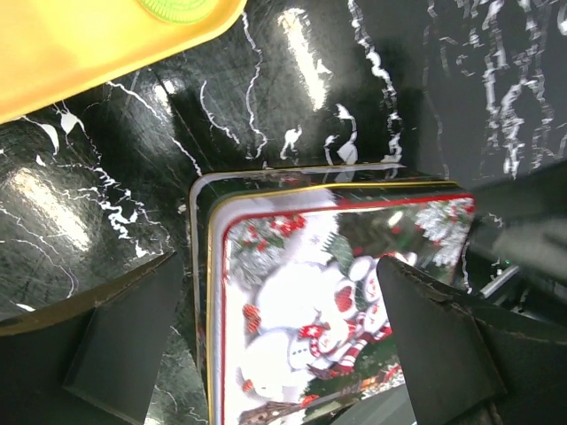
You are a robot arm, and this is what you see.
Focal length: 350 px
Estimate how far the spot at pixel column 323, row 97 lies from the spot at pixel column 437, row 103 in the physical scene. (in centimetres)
Around 10.4 cm.

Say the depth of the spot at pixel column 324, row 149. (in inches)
It's roughly 9.5 in from the lens.

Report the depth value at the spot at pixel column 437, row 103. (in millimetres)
269 mm or so.

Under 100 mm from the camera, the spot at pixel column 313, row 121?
No

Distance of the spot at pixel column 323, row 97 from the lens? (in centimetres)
Roughly 22.5 cm.

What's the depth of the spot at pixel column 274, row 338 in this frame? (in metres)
Approximately 0.193 m.

